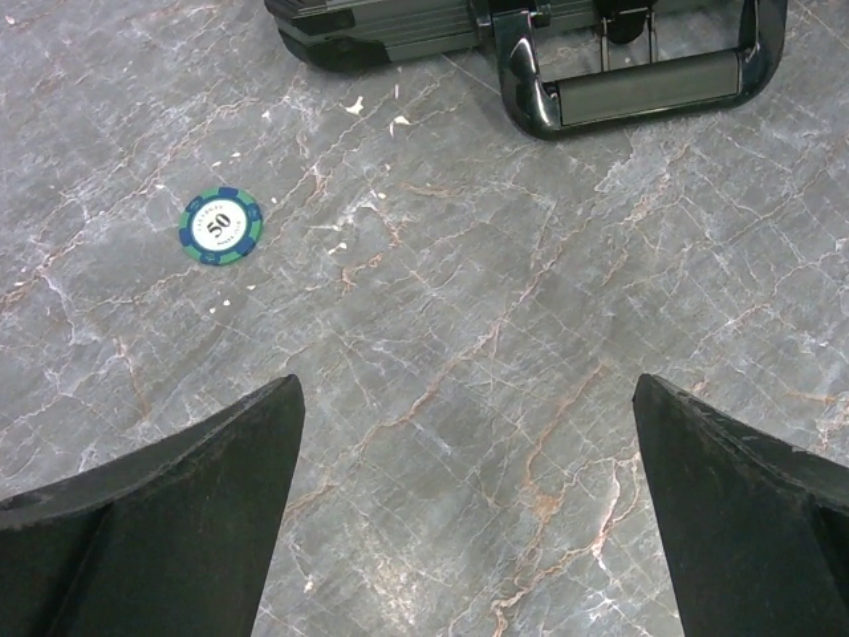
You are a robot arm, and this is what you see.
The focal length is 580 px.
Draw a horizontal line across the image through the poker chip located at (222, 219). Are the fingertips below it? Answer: yes
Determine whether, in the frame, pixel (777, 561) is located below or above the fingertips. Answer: below
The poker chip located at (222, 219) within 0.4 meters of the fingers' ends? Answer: yes
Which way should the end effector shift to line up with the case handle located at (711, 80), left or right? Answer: right
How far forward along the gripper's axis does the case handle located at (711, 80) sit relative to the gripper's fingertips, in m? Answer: 0.180 meters
